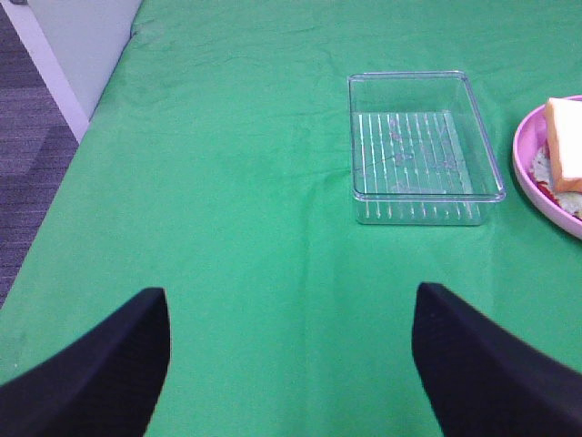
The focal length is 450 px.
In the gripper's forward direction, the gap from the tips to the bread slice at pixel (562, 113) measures 14 in.
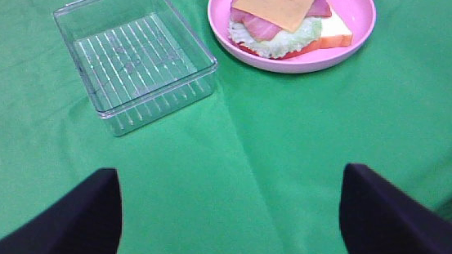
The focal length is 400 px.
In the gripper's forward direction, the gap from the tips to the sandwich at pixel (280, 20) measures 15 in.
